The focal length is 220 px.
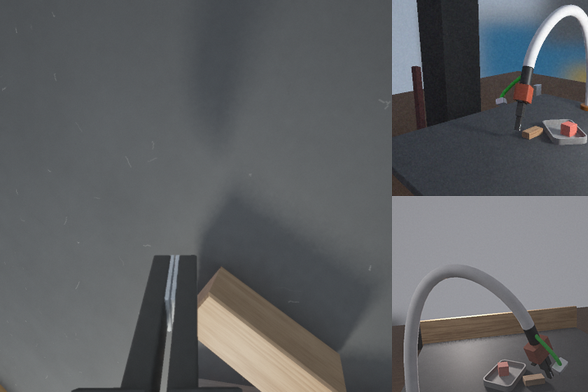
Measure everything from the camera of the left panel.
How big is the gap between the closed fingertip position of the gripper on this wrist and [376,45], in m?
0.123

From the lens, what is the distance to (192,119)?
11.6cm

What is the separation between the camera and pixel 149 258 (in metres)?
0.163

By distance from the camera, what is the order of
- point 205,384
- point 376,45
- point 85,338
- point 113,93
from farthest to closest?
point 85,338 > point 205,384 > point 113,93 > point 376,45

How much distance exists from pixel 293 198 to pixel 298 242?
2.4cm

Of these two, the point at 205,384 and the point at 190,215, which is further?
the point at 205,384

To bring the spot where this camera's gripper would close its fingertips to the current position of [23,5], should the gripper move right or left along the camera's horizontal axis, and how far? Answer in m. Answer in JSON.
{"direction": "left", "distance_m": 0.094}

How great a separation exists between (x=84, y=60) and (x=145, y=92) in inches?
1.75

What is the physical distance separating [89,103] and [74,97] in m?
0.012

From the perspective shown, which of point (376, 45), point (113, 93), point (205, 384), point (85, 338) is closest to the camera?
point (376, 45)

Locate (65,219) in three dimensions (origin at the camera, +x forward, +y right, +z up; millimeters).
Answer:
(187, -110, -20)

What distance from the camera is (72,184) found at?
16.9 cm

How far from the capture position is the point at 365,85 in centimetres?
8.5

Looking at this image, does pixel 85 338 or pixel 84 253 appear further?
pixel 85 338

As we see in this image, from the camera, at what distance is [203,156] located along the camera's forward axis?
120mm

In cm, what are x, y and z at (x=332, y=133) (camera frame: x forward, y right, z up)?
(9.4, 5.8, 2.6)

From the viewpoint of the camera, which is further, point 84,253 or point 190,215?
point 84,253

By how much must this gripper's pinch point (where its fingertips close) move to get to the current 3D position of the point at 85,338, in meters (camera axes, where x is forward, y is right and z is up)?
(0.132, -0.112, -0.119)

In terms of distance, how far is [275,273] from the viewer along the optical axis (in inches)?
4.98

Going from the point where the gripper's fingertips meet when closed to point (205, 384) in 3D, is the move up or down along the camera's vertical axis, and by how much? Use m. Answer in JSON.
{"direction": "down", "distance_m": 0.116}

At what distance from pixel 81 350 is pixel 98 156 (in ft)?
0.795

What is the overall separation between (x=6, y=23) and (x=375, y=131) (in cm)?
21.9

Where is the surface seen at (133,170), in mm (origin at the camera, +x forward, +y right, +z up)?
(142, -40, 16)

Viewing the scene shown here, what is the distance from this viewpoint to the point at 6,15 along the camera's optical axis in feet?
0.463

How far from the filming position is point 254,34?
0.307 ft

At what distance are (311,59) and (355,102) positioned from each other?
2.5 cm

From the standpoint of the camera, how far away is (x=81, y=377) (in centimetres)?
28.2
